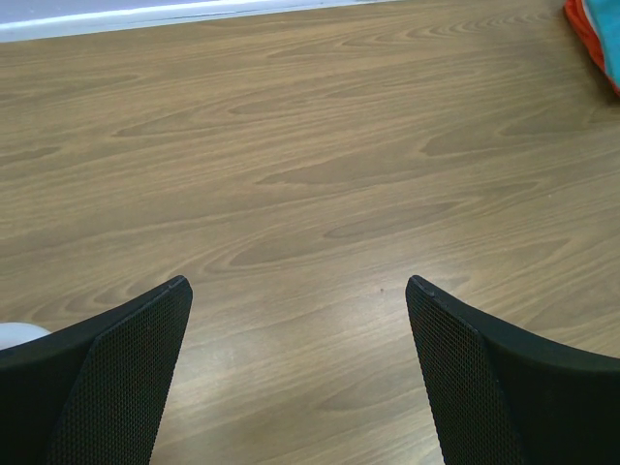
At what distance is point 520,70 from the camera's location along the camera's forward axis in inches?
19.64

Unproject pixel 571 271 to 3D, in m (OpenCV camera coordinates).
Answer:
(0.275, 0.037, 0.399)

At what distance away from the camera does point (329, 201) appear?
15.46 inches

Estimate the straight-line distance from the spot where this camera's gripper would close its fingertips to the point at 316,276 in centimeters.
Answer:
21.4

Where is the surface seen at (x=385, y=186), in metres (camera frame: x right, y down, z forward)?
(0.078, -0.054, 0.407)

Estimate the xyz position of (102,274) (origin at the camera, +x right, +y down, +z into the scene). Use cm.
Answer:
(-18.9, 3.4, 33.7)

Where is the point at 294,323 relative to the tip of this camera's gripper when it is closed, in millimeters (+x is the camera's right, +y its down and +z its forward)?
(-10, 59, 194)

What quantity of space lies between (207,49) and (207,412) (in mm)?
392

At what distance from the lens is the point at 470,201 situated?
41.4 cm

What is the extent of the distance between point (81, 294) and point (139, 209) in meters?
0.091

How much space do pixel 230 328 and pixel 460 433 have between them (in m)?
0.264

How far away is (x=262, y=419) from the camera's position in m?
0.312

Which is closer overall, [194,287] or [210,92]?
[194,287]

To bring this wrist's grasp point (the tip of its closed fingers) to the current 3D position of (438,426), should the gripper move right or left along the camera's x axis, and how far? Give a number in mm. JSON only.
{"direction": "right", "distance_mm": 45}

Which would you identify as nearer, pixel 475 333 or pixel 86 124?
pixel 475 333

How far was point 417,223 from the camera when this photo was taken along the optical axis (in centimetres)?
39.6

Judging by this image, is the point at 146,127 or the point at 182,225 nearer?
the point at 182,225

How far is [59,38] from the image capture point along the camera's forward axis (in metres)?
0.426

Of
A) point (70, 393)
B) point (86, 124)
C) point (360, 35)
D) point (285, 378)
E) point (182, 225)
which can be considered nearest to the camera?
point (70, 393)

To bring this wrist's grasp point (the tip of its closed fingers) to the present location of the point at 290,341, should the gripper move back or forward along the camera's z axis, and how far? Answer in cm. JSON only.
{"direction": "forward", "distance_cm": 18.8}

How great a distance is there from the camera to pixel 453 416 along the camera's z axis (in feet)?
0.332

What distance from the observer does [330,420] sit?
12.54 inches

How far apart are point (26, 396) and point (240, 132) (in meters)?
0.373

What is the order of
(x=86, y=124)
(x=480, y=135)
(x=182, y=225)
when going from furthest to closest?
1. (x=480, y=135)
2. (x=86, y=124)
3. (x=182, y=225)

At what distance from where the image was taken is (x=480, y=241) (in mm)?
398

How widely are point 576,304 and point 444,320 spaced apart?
367 millimetres

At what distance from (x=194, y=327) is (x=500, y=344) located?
29.4 centimetres
